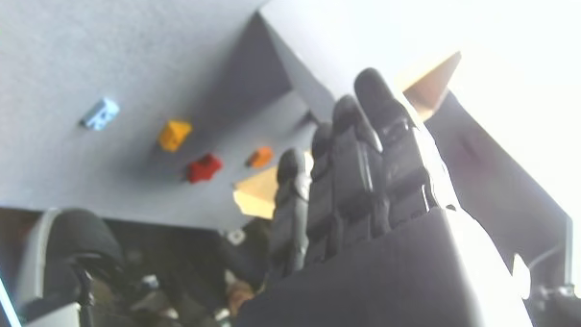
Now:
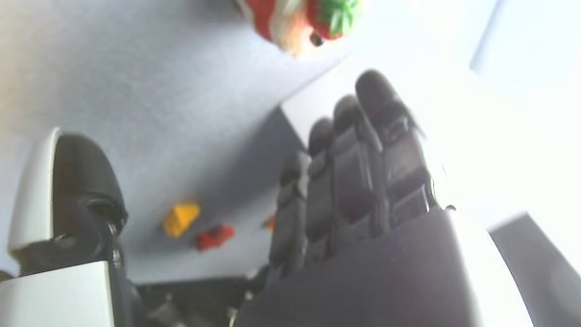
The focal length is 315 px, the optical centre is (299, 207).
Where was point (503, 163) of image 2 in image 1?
[445, 33]
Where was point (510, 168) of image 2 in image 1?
[450, 36]
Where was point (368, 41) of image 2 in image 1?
out of view
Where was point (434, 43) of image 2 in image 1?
out of view
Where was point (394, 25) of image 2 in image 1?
out of view
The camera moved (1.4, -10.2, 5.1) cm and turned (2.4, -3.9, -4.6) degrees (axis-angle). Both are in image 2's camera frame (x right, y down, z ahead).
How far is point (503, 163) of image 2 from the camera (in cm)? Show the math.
Match in image 1: (445, 33)
Lens distortion: small
Without the rotation = (445, 33) rotated by (-2.4, 3.9, 4.6) degrees = (482, 57)
Parallax in y = 57 − 163 = -106 px
Pixels from centre = 57 − 207 = -150 px
Depth = (focal length × move down − pixels from centre × move ahead) / parallax = (315 × (-10.2) − (-150) × 5.1) / (-106) = (-3213 − (-765)) / (-106) = -2448 / (-106) = 23.1 cm
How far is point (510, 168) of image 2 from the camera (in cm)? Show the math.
Match in image 1: (450, 36)
Lens distortion: small
Without the rotation = (450, 36) rotated by (-2.4, 3.9, 4.6) degrees = (487, 60)
Parallax in y = 60 − 168 = -108 px
Pixels from centre = 60 − 207 = -147 px
Depth = (focal length × move down − pixels from centre × move ahead) / parallax = (315 × (-10.2) − (-147) × 5.1) / (-108) = (-3213 − (-749.7)) / (-108) = -2463.3 / (-108) = 22.8 cm
